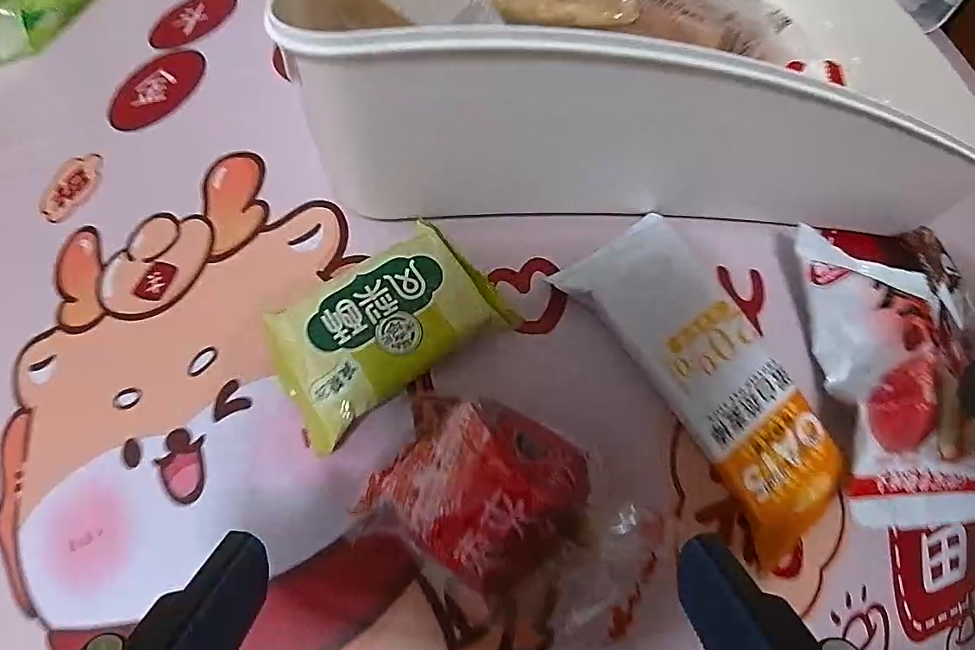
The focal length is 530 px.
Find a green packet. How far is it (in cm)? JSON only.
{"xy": [376, 334], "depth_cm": 15.3}
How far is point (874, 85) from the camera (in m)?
0.20
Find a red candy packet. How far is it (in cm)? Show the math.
Pixel: (488, 498)
Edges: (438, 566), (528, 417)
Apparent span = √((528 − 438)² + (566 − 417)²) = 174 px
Physical span ≈ 4.5 cm
Depth = focal length × physical span ÷ apparent span = 530 × 4.5 ÷ 174 = 13.7 cm
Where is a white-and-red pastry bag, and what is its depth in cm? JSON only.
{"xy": [893, 395], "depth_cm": 13.3}
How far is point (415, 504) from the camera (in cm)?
13.5
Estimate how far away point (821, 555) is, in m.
0.16
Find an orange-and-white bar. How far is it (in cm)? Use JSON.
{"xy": [720, 376], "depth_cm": 15.4}
